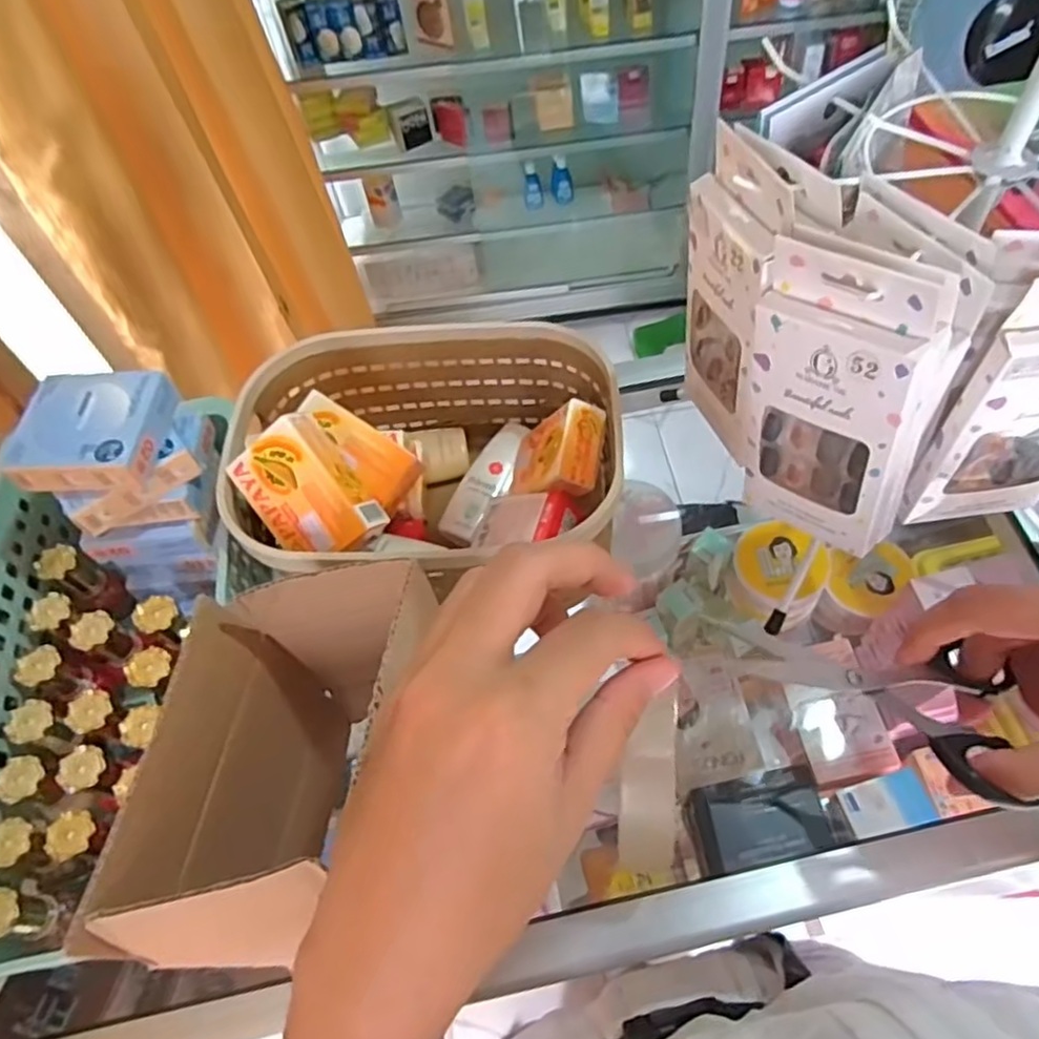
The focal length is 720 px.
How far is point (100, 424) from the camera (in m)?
0.35
